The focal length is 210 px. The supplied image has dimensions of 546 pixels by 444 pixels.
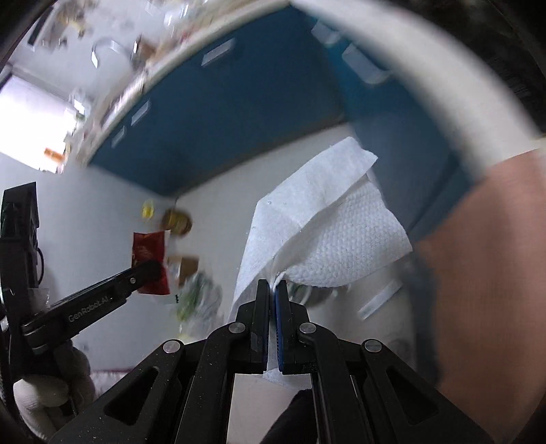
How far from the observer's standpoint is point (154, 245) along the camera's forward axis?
0.614 ft

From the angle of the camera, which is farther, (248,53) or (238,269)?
(238,269)

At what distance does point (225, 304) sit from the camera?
1.033 m

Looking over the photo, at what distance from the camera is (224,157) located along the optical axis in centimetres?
107.9

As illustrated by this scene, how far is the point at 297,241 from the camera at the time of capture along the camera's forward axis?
0.360 ft

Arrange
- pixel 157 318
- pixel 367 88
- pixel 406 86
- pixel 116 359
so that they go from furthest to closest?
pixel 157 318 → pixel 116 359 → pixel 367 88 → pixel 406 86

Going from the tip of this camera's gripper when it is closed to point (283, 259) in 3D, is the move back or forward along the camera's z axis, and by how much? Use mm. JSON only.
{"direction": "back", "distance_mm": 21}

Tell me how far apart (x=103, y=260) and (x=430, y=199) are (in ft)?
4.045

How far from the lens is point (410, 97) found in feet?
0.648

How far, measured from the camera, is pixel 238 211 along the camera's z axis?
1.127 meters

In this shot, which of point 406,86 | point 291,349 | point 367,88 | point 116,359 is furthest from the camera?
point 116,359

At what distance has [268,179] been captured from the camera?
109.1 cm

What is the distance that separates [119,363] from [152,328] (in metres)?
0.297

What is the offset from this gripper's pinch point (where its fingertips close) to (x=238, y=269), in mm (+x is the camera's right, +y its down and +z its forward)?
(-164, 158, 915)

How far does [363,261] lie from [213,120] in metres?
0.922

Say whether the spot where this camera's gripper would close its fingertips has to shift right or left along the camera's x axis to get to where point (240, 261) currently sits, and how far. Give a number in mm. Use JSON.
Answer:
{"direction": "left", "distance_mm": 156}

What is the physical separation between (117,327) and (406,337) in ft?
4.256

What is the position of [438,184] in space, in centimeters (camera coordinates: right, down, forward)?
(24.2, -6.7, 22.8)

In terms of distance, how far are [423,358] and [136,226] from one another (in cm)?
153.0

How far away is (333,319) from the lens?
791 millimetres

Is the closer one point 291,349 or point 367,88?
point 291,349

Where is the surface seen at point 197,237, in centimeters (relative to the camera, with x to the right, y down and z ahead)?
(-44.5, 3.8, 122.5)

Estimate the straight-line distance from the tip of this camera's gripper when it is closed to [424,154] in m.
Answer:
0.298

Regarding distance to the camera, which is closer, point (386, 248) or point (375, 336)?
point (386, 248)

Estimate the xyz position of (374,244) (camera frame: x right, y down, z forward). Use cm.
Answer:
(5.7, 0.7, 10.6)

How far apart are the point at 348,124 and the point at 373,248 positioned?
1.082 metres

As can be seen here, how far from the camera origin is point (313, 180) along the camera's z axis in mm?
124
